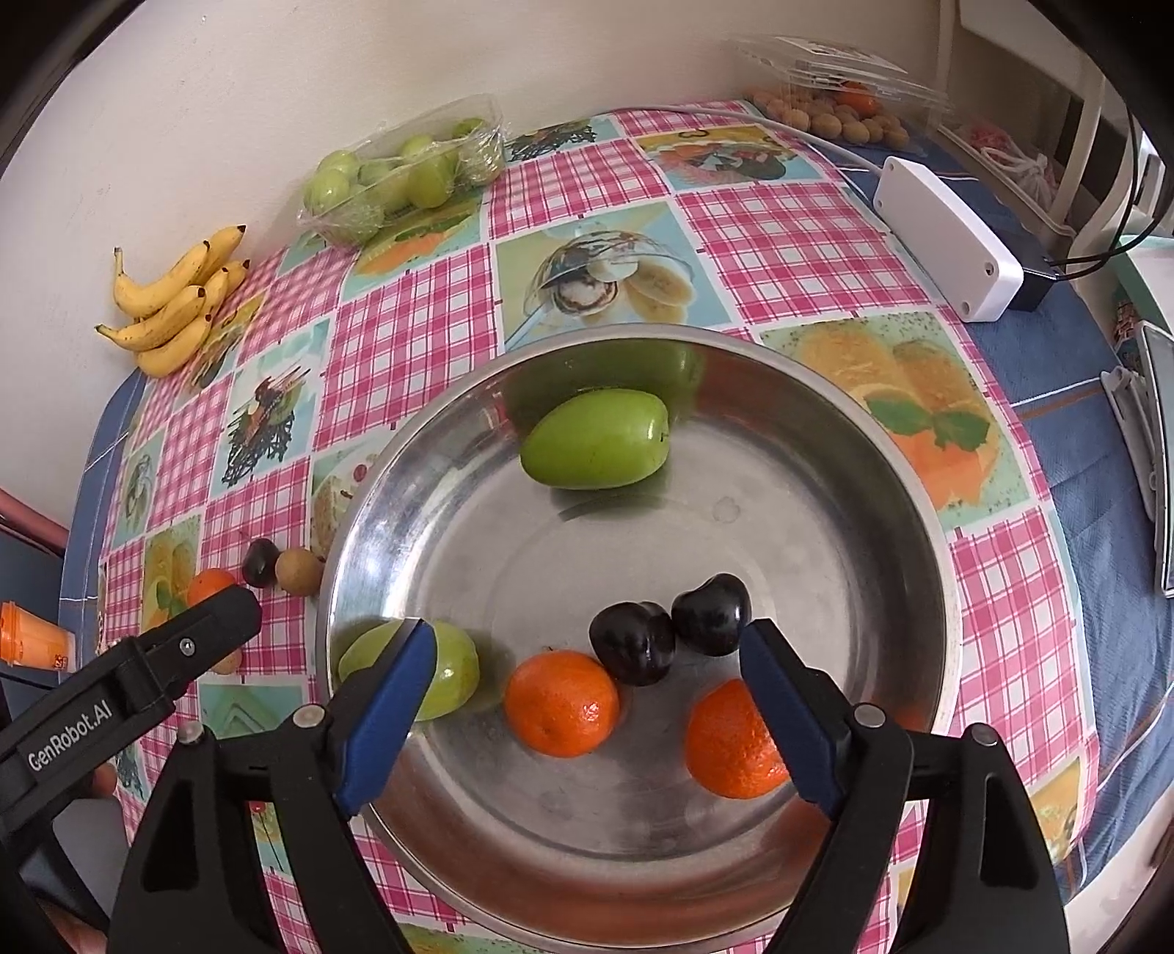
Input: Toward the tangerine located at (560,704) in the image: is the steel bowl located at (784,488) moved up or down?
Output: Down.
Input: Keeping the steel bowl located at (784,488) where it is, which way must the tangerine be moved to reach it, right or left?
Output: Right.
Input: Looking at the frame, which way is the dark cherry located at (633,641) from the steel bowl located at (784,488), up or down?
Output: Down.
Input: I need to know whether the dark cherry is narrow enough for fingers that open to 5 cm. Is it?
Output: Yes.
